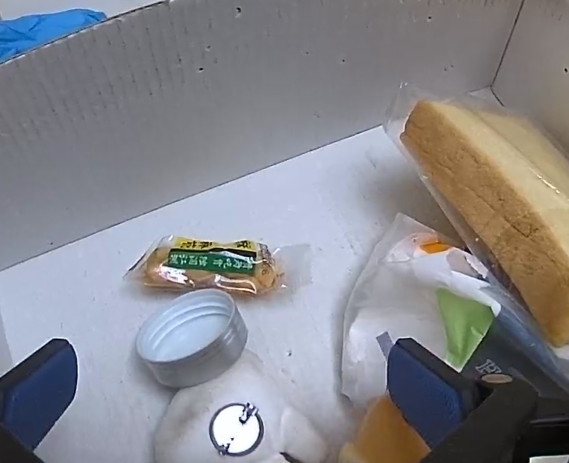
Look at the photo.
Of pixel (125, 73) and pixel (457, 18), the one in front from the camera's view is pixel (125, 73).
Comparing pixel (263, 305) with pixel (5, 405), the object at greater depth is pixel (263, 305).
Pixel (276, 403) appears at a camera distance of 196 millimeters.
The actual distance between pixel (279, 208) and pixel (125, 73) is close to 98 millimeters.
Pixel (240, 68) sits 205 millimeters from the camera.
The z-distance from the camera to pixel (279, 208) is 254 millimeters.
